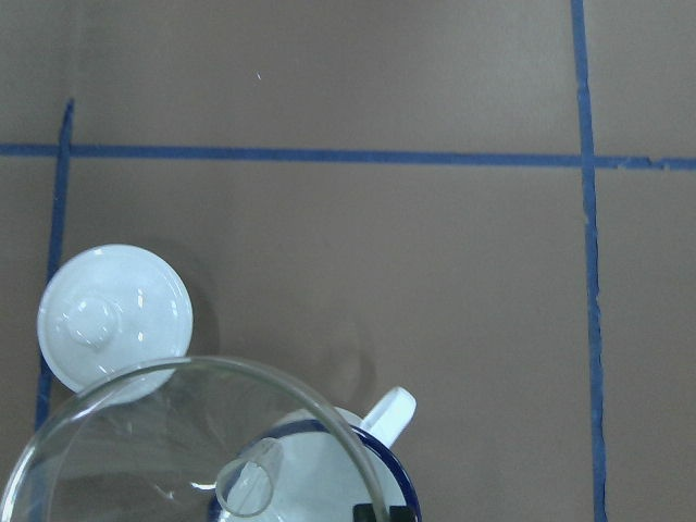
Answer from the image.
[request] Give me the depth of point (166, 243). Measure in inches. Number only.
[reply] 14.8
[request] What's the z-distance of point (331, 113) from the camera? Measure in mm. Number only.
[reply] 388
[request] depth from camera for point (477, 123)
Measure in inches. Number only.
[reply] 15.3
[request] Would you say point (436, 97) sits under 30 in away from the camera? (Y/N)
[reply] Y
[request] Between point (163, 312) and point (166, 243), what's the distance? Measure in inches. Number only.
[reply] 2.1
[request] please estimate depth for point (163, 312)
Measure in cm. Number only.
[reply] 36.1
